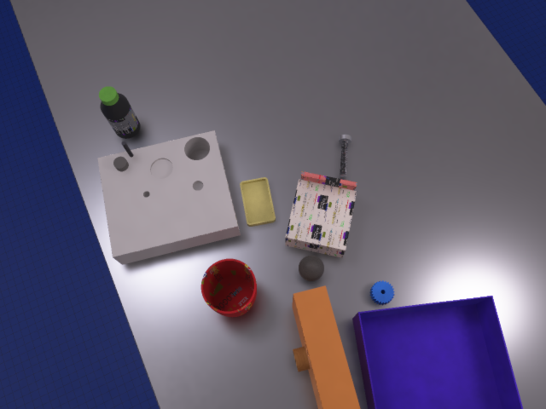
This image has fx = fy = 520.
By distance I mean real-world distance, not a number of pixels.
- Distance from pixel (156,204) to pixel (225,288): 182 millimeters
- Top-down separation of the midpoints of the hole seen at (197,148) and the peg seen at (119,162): 132 millimeters
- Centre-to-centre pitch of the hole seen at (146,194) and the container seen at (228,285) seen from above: 220 millimeters
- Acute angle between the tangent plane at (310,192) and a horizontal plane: 0 degrees
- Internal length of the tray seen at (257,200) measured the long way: 78 millimeters
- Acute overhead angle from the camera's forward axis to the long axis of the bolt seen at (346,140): 9 degrees
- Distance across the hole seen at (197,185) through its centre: 18 millimeters
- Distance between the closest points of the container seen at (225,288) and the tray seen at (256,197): 85 millimeters
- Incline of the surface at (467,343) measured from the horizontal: 0 degrees
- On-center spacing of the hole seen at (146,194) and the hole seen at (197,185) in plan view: 88 millimeters
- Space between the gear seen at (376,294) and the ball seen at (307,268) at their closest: 82 millimeters
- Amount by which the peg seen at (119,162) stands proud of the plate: 13 millimeters
